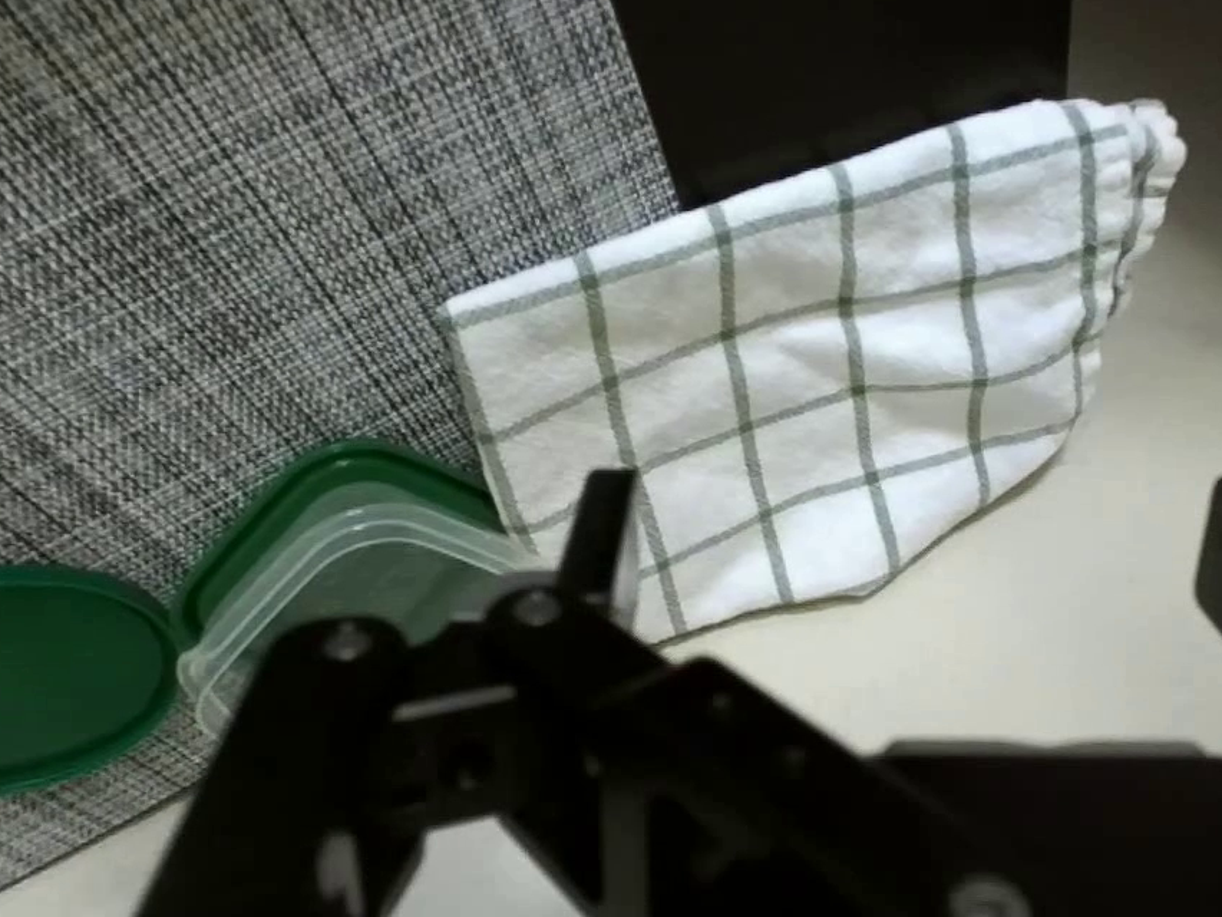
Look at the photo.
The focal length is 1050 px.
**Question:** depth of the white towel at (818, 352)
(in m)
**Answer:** around 0.332 m

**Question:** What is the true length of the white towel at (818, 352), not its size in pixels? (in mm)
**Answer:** around 216 mm

